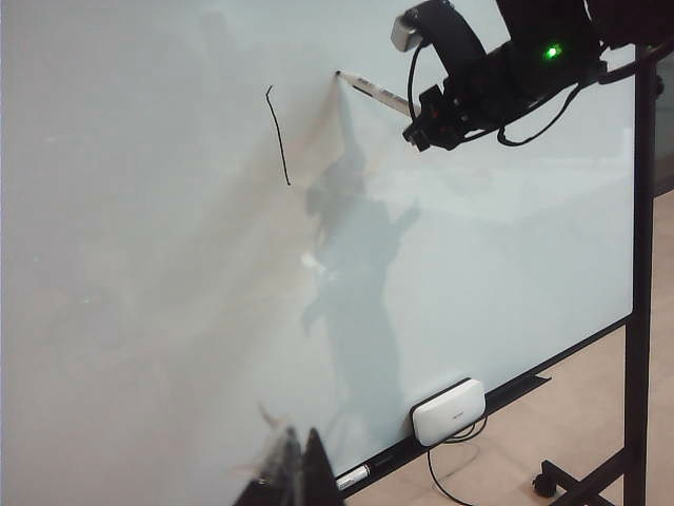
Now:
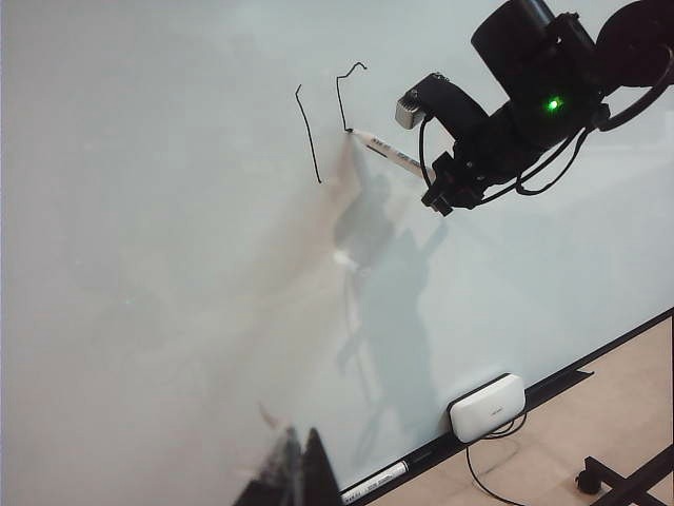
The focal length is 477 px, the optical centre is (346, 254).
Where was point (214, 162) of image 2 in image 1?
[181, 161]
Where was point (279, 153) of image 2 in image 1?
[249, 154]
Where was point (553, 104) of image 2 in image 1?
moved
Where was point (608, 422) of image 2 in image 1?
[563, 426]
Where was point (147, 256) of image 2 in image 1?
[109, 255]
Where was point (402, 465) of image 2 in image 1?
[364, 469]
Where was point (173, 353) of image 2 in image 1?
[133, 355]
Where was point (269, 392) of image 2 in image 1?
[231, 396]
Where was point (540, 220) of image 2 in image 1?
[503, 229]
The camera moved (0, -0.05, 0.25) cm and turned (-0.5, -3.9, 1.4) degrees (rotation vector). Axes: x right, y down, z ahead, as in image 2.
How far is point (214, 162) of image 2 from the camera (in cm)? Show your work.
Match in image 1: (181, 161)
Lens distortion: small
Corrected for the turn = (181, 161) rotated by (0.5, 3.9, -1.4) degrees = (214, 162)
Disparity in x = 214 - 214 = 0 px, too small to triangulate
Depth: about 50.3 cm
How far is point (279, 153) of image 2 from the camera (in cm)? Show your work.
Match in image 1: (249, 154)
Lens distortion: small
Corrected for the turn = (249, 154) rotated by (0.5, 3.9, -1.4) degrees = (280, 153)
Disparity in x = 280 - 279 = 1 px, too small to triangulate
Depth: about 52.9 cm
